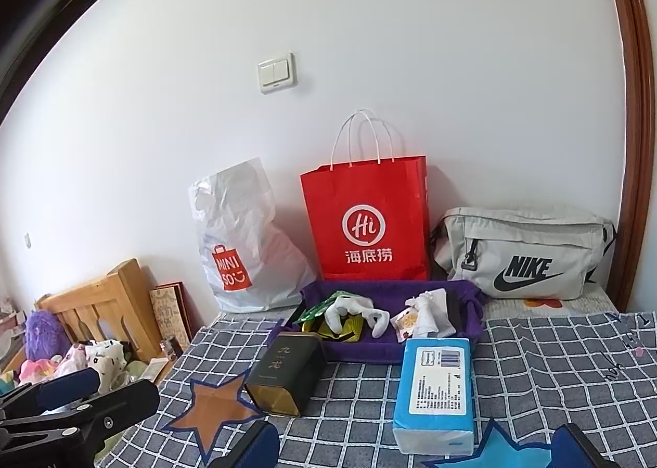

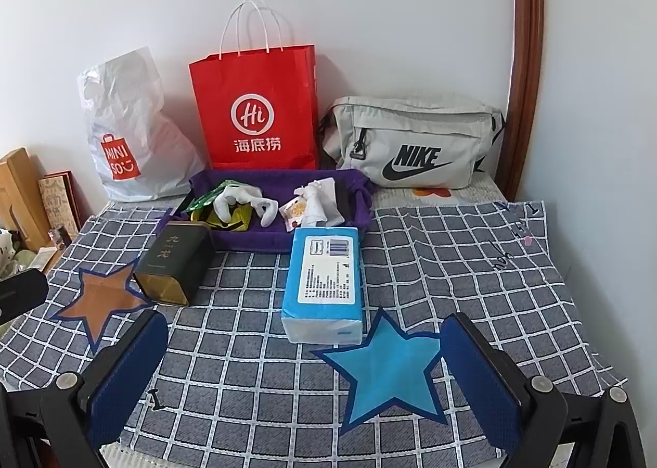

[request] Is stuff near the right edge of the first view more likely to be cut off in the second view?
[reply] No.
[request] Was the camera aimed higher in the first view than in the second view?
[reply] Yes.
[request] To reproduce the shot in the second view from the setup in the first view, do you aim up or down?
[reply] Down.
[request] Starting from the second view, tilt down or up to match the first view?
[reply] Up.
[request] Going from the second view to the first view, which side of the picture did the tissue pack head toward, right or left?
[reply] Right.
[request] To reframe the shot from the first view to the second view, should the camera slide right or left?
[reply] Right.
